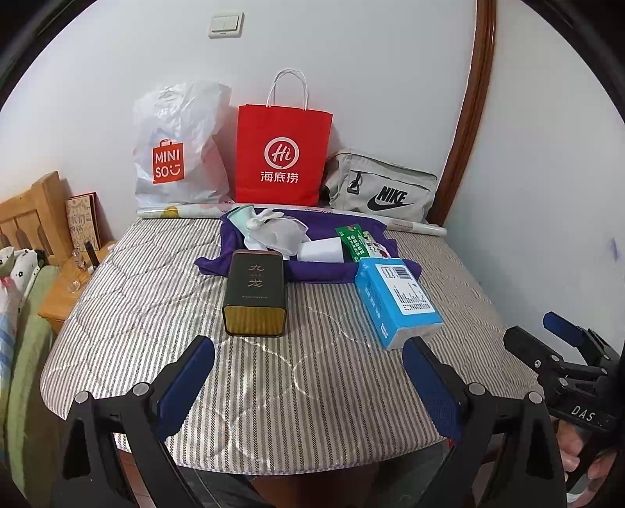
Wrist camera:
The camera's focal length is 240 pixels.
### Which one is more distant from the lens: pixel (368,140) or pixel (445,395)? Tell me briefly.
It's pixel (368,140).

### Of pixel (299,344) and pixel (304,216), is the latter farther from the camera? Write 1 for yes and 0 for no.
1

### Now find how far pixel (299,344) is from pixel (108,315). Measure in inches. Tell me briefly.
Roughly 12.3 in in a straight line.

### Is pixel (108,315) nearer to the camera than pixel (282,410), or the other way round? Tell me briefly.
Pixel (282,410) is closer to the camera.

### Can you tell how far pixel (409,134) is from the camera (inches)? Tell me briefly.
25.2 in.

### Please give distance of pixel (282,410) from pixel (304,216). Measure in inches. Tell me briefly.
That's roughly 17.0 in.

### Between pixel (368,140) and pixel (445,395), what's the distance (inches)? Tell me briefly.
About 29.4 in, straight-line.

